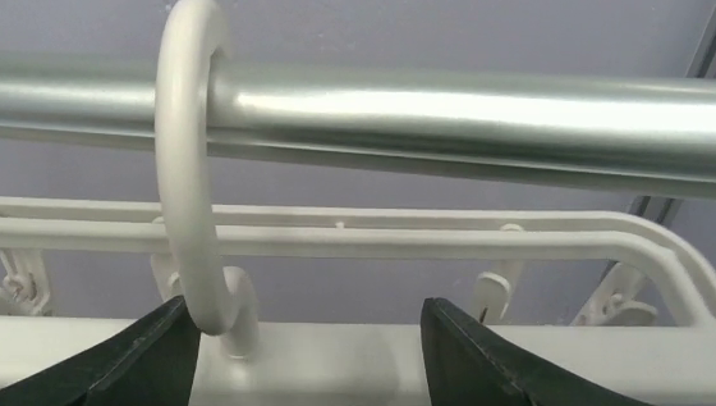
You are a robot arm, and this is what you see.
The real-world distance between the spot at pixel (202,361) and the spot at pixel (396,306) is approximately 48 cm.
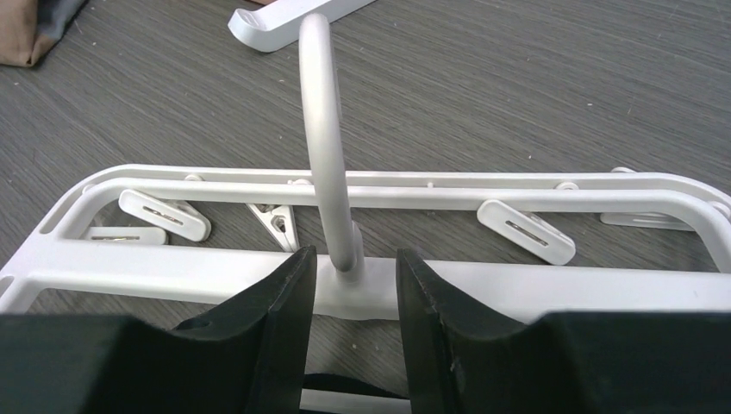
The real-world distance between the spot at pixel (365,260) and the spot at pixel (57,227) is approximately 17 cm.
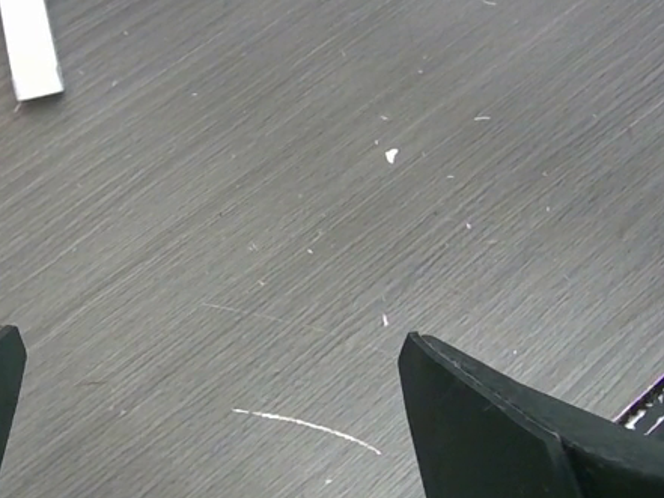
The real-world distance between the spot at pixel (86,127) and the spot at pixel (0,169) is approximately 6 cm.
